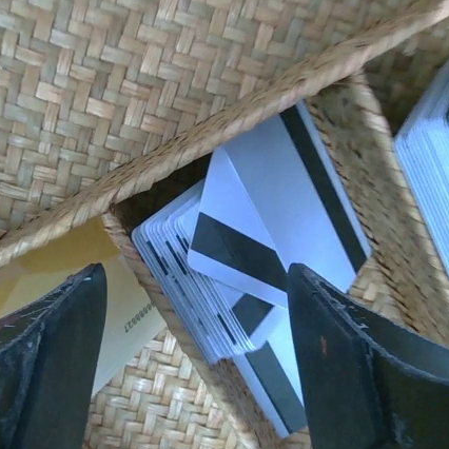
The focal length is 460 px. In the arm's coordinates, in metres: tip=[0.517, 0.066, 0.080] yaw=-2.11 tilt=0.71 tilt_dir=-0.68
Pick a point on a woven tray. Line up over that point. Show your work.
Woven tray: at (45, 72)
Going straight down, the gripper lands at: (196, 274)
Offset right in the picture: about -0.054 m
Offset up in the picture: about 0.068 m
Picture right, in the arm's axes = (cos(yaw), sin(yaw)) = (cos(-2.11), sin(-2.11)) = (-0.513, -0.858)
Picture up, in the arm's axes = (-sin(yaw), cos(yaw)) = (0.858, -0.513)
Move = offset right * picture right + offset up * picture up = -0.054 * (-0.513, -0.858) + 0.068 * (0.858, -0.513) = (0.086, 0.011) m
Goal = tip + move = (0.517, 0.066) + (0.086, 0.011) = (0.603, 0.077) m
Distance to move = sqrt(0.086^2 + 0.011^2) = 0.087 m
Lined up before moving (within 0.02 m)? 0.087 >= 0.02, so no
